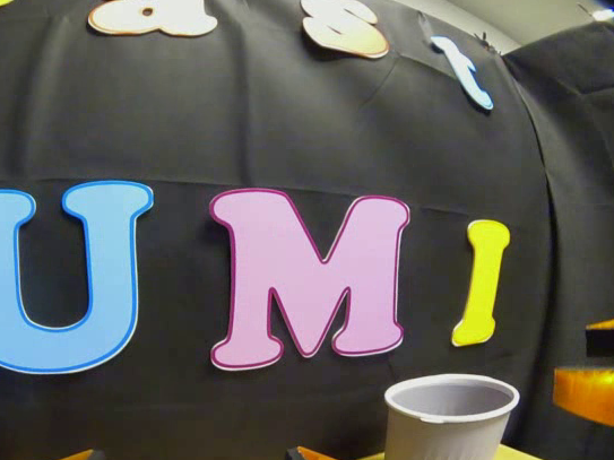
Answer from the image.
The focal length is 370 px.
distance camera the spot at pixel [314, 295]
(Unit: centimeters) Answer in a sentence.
The camera is separated from the spot at pixel [314, 295] by 52.8 cm.
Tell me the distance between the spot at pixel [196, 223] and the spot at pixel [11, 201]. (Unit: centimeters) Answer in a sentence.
Measured point to point, the spot at pixel [196, 223] and the spot at pixel [11, 201] are 26.9 cm apart.
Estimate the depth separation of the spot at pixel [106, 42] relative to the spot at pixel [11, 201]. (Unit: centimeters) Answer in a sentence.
Depth-wise, the spot at pixel [106, 42] exceeds the spot at pixel [11, 201] by 11.2 cm.
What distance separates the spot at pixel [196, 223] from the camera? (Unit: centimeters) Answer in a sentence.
Looking through the camera, the spot at pixel [196, 223] is about 47.6 cm away.
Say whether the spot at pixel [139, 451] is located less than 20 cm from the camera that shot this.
No.
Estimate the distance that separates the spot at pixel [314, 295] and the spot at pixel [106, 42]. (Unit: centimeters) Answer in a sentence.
The actual distance between the spot at pixel [314, 295] and the spot at pixel [106, 42] is close to 59.7 cm.
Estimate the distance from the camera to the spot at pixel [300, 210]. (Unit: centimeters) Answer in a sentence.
The distance between the lens and the spot at pixel [300, 210] is 53.1 cm.
